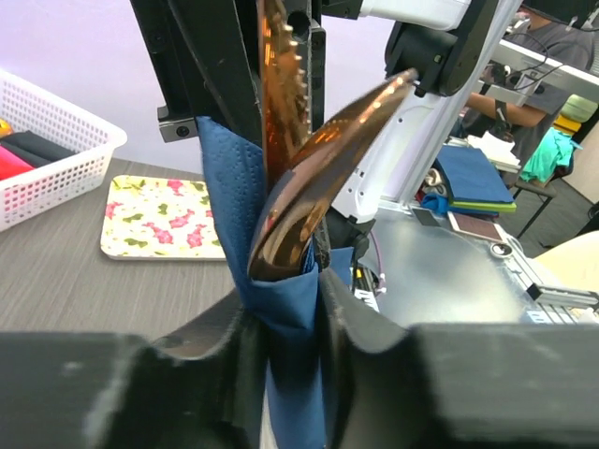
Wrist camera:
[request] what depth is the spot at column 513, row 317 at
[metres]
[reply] roughly 0.70 m
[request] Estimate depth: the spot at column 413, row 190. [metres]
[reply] roughly 0.91 m
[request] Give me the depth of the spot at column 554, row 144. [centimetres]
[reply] roughly 244 cm
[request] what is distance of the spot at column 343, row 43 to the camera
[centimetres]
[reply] roughly 72 cm
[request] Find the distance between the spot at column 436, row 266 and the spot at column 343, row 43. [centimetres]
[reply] roughly 49 cm
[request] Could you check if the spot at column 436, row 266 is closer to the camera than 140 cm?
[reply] yes
